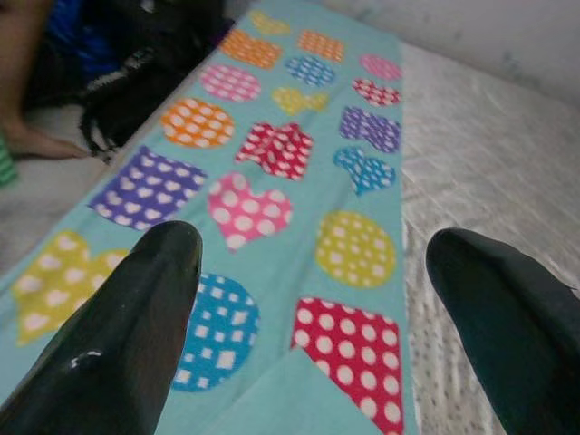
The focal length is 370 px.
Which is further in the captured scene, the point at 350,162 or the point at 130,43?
the point at 130,43

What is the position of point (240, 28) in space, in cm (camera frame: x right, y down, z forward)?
(-9.9, -33.4, 64.8)

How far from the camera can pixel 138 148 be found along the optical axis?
15.08 inches

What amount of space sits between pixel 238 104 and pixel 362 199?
8.19 inches

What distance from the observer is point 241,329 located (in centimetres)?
28.3

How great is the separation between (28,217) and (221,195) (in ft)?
1.511

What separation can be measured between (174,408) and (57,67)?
2.676ft

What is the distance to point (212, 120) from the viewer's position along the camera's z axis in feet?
1.472

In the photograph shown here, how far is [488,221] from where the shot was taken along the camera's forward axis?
0.474m

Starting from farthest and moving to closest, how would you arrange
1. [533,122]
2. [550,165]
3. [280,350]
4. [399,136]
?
[533,122], [550,165], [399,136], [280,350]

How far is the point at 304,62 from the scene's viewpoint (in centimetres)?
62.6

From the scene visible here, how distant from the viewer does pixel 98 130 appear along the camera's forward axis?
772mm

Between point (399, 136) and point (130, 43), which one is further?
point (130, 43)

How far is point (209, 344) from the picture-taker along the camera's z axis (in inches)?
10.60

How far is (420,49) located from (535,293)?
911mm

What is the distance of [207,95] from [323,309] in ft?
1.052

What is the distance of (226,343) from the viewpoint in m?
0.273

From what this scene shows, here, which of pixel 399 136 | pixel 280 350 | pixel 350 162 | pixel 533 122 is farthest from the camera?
pixel 533 122

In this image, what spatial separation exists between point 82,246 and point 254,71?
377 mm

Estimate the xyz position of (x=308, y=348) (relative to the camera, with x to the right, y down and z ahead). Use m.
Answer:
(0.009, 0.102, 0.289)

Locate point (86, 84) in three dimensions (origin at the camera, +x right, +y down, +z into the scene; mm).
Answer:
(-459, -291, 800)

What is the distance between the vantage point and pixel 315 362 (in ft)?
0.925

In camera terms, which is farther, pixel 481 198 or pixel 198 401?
pixel 481 198
